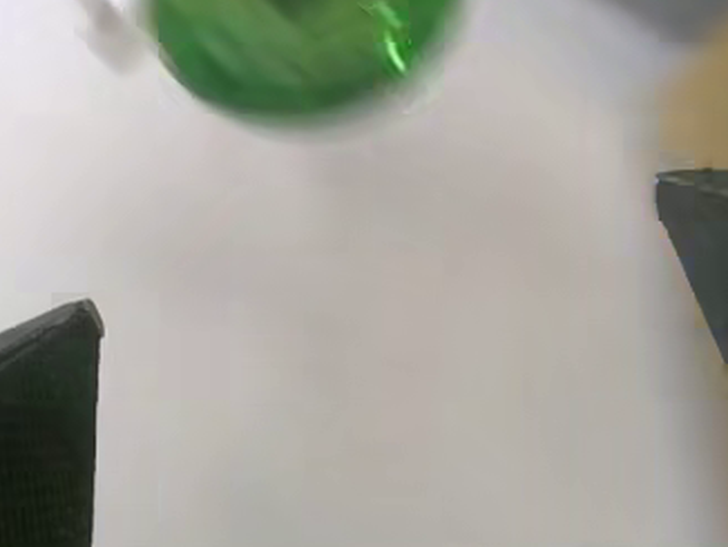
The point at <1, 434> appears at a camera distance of seventy-nine millimetres.
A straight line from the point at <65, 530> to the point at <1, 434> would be fifteen millimetres long.
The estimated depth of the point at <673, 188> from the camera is one hundred five millimetres.
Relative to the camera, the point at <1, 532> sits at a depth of seventy-six millimetres.
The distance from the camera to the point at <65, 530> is eighty-eight millimetres.
